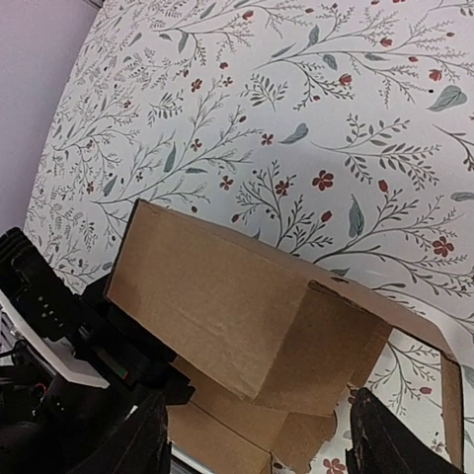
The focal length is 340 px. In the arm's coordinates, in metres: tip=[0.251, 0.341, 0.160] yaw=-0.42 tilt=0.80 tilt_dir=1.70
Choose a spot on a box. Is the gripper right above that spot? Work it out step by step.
Box: pixel (274, 326)
Where the gripper would land: (319, 373)
Gap right in the picture ≈ -0.010 m
Gap up in the picture ≈ 0.024 m
Picture right, in the arm's axes = (cos(yaw), sin(yaw)) = (cos(-0.42), sin(-0.42)) = (0.913, -0.408)
Picture up, in the arm's axes = (-sin(yaw), cos(yaw)) = (0.408, 0.913)
Move = gap right × picture right + gap up × picture up = -0.010 × (0.913, -0.408) + 0.024 × (0.408, 0.913) = (0.001, 0.026) m
New position = tip + move = (0.251, 0.341) + (0.001, 0.026) = (0.252, 0.367) m
Length of the move = √(0.001² + 0.026²) = 0.026 m
Lined up (within 0.02 m)? 0.026 ≥ 0.02, so no
